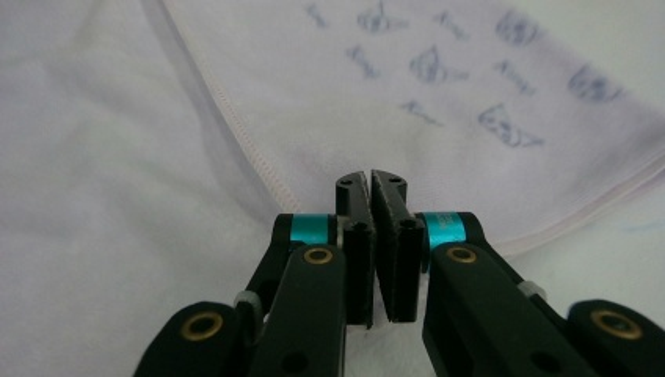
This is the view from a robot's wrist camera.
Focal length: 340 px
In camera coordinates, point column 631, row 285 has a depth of 12.8 centimetres.
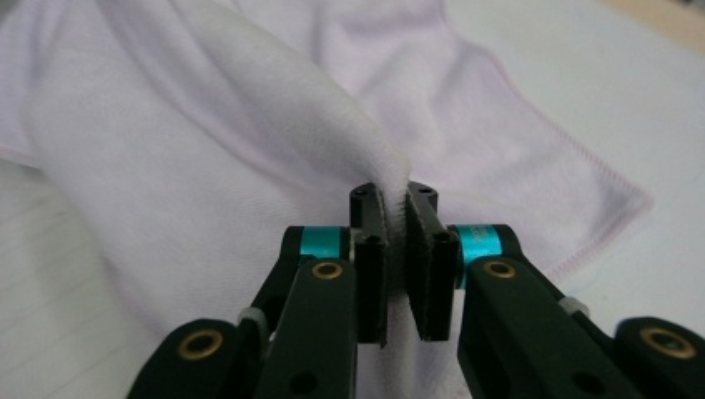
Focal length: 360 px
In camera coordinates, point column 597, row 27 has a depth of 21.9 centimetres.
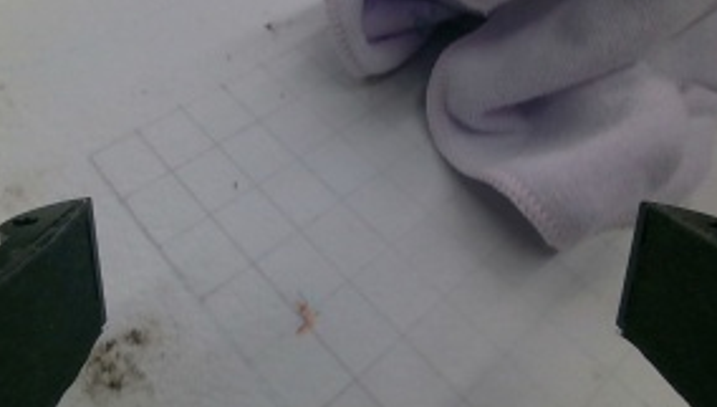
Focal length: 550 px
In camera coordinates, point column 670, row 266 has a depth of 9.1 centimetres.
